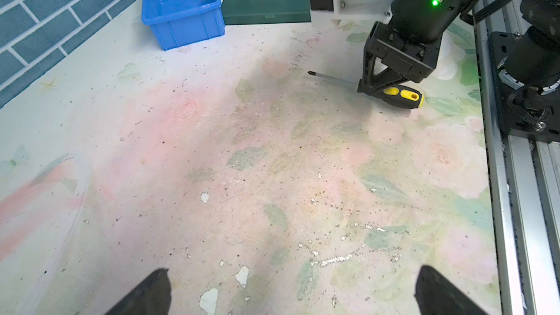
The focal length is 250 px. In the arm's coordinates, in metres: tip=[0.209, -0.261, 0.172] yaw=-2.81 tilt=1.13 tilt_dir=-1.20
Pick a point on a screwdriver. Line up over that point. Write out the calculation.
Screwdriver: pixel (400, 96)
Going straight down, the gripper lands at: (306, 299)
Offset right in the image ≈ 0.129 m
Offset up in the image ≈ 0.205 m
Image right, in the arm's axes = (cos(yaw), sin(yaw)) = (cos(-2.81), sin(-2.81)) = (-0.946, -0.326)
Image up, in the arm's axes = (-sin(yaw), cos(yaw)) = (0.326, -0.946)
Move = offset right * image right + offset up * image up = 0.129 * (-0.946, -0.326) + 0.205 * (0.326, -0.946) = (-0.055, -0.236) m
Target = tip + move = (0.209, -0.261) + (-0.055, -0.236) = (0.154, -0.497) m
Length of the move = sqrt((-0.055)^2 + (-0.236)^2) = 0.242 m
Lined up to begin with (within 0.02 m)? 0.242 >= 0.02, so no
